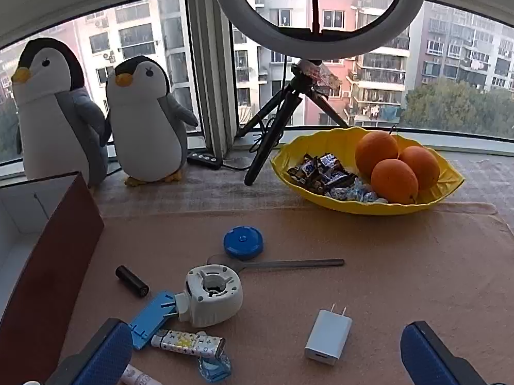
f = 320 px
Query: If y increases upward from the bottom of the image, is the y of the metal strip minus the y of the patterned tube positive or negative?
Result: positive
Query: Which direction of camera yaw, right or left, would bring the box @ <58, 264> closer to the middle of the image?
Result: left
Query: Dragging a cursor across the photo from the left edge to the right edge, which would it pass first, the metal strip or the black cylinder @ <131, 280>?
Result: the black cylinder
Query: If the robot visits the blue disc first and then the black cylinder @ <131, 280>, which way does it travel between them, right or left?
Result: left
Query: Suppose a haze effect is added that grows stronger toward the bottom of the picture; which of the metal strip or the white charger looks hazier?
Result: the white charger
Query: Of the two ends of the x-interval covering the metal strip and the patterned tube, which, right or left, is set by the metal strip?
Result: right
